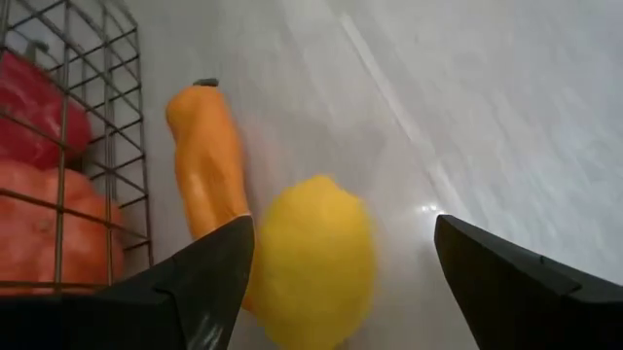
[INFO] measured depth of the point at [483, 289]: 80 millimeters
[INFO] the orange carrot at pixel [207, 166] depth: 150 millimeters
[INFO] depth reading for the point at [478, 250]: 81 millimeters
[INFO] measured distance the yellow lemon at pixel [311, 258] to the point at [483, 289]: 53 millimeters
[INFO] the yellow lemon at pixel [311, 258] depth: 110 millimeters
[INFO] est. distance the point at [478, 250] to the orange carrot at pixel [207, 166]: 119 millimeters
